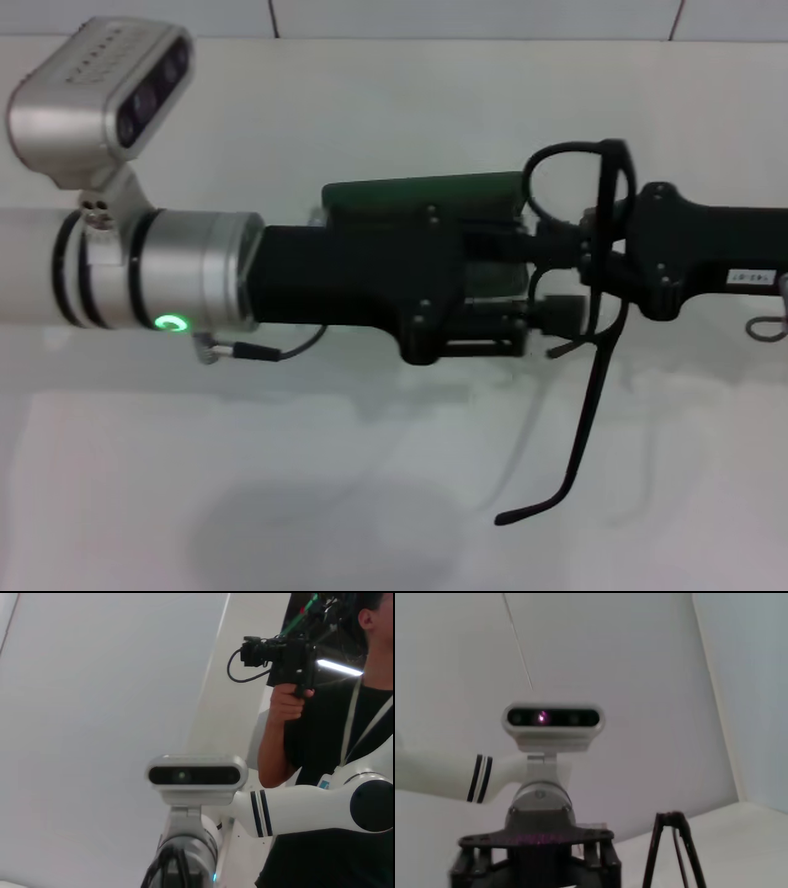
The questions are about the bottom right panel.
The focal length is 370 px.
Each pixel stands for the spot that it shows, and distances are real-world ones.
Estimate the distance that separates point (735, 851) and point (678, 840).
~0.114 m
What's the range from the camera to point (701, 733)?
~0.780 m
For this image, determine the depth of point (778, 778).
~0.670 m
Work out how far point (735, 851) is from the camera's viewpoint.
~0.597 m
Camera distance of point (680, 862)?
~0.602 m
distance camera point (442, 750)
~0.689 m
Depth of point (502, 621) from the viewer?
~0.680 m
